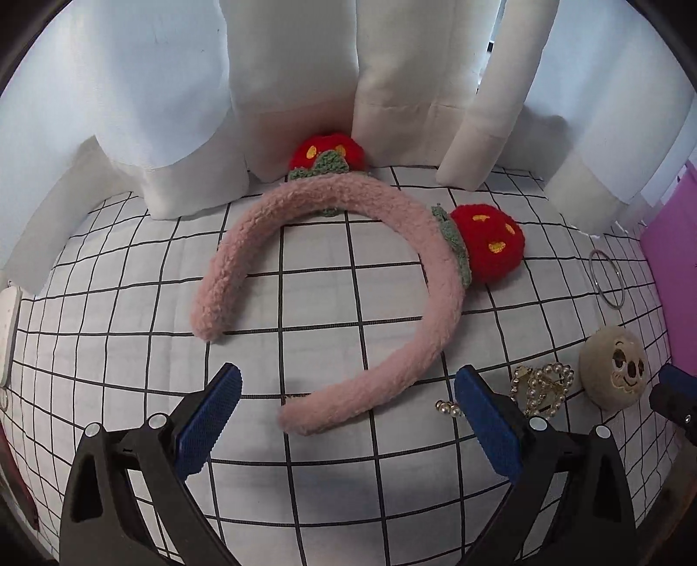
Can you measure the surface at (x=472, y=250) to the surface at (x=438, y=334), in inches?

The estimated distance from the surface at (x=438, y=334) to the surface at (x=472, y=250) is 2 inches.

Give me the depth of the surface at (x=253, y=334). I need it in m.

The surface at (x=253, y=334) lies at roughly 0.15 metres from the camera.

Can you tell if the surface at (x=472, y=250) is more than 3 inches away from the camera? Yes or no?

Yes.

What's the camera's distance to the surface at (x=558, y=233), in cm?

From the viewpoint of this photo, the surface at (x=558, y=233) is 20 centimetres away.

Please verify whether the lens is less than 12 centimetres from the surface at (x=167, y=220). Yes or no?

No.

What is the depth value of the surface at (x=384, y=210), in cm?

The distance from the camera to the surface at (x=384, y=210) is 17 centimetres.

